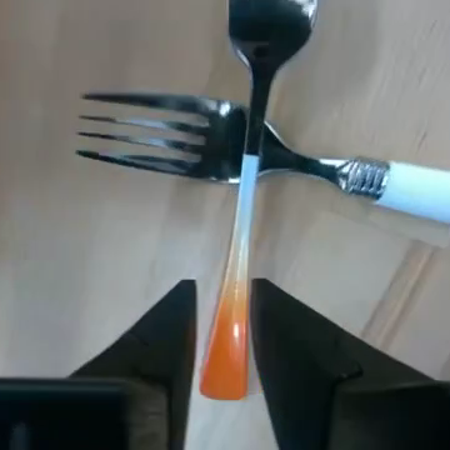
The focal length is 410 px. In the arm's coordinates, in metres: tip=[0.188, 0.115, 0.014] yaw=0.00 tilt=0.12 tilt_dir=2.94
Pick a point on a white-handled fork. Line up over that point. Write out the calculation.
White-handled fork: at (389, 188)
Spot straight below the gripper: (229, 297)
Gap right in the image ≈ 0.045 m
Gap up in the image ≈ 0.026 m
Image right, in the arm's axes = (cos(yaw), sin(yaw)) = (cos(0.00), sin(0.00)) = (1.000, 0.000)
Image up, in the arm's axes = (-sin(yaw), cos(yaw)) = (0.000, 1.000)
Move = gap right × image right + gap up × image up = 0.045 × (1.000, 0.000) + 0.026 × (0.000, 1.000) = (0.045, 0.026) m
Goal = tip + move = (0.188, 0.115) + (0.045, 0.026) = (0.233, 0.141) m
Distance to move = √(0.045² + 0.026²) = 0.052 m
Lined up before moving (within 0.02 m)? 0.052 ≥ 0.02, so no
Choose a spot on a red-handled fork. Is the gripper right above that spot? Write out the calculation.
Red-handled fork: at (238, 238)
Spot straight below the gripper: (229, 297)
Gap right in the image ≈ 0.002 m
Gap up in the image ≈ 0.015 m
Image right, in the arm's axes = (cos(yaw), sin(yaw)) = (cos(0.00), sin(0.00)) = (1.000, 0.000)
Image up, in the arm's axes = (-sin(yaw), cos(yaw)) = (0.000, 1.000)
Move = gap right × image right + gap up × image up = 0.002 × (1.000, 0.000) + 0.015 × (0.000, 1.000) = (0.002, 0.015) m
Goal = tip + move = (0.188, 0.115) + (0.002, 0.015) = (0.190, 0.130) m
Distance to move = √(0.002² + 0.015²) = 0.015 m
Lined up (within 0.02 m)? 0.015 < 0.02, so yes
